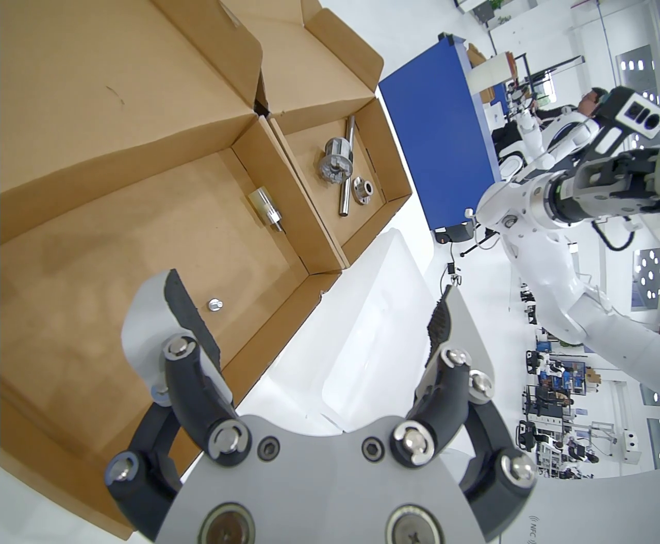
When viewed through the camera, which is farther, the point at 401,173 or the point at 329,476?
the point at 401,173

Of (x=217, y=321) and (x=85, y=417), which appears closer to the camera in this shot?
(x=85, y=417)

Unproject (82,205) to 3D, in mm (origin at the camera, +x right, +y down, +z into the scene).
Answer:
(-202, -61, 196)

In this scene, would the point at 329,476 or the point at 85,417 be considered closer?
the point at 329,476

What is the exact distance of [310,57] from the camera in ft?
1.293

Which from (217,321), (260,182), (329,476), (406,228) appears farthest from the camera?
(406,228)

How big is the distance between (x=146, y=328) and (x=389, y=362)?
496 mm

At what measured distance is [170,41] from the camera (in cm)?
22.5

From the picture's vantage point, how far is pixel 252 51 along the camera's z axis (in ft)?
0.745

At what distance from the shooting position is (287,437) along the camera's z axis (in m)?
0.062

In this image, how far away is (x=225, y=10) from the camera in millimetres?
215

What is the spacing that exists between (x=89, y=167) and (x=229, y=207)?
0.142 m

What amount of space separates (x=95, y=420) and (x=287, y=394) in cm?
20.1

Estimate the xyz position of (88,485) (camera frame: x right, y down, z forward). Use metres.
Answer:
(-0.165, 0.147, 0.154)

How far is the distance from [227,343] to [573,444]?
22.327 feet

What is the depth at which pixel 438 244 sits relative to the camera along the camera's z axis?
8.262 feet

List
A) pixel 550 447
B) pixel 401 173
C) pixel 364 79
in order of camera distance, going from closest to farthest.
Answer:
pixel 364 79 < pixel 401 173 < pixel 550 447

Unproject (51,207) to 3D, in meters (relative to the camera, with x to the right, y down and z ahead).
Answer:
(-0.200, -0.052, 0.168)

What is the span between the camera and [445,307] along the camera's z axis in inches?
4.11

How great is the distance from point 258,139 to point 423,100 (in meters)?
0.829

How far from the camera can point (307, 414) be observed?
0.344m

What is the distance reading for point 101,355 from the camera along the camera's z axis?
194 mm

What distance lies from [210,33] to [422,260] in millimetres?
643
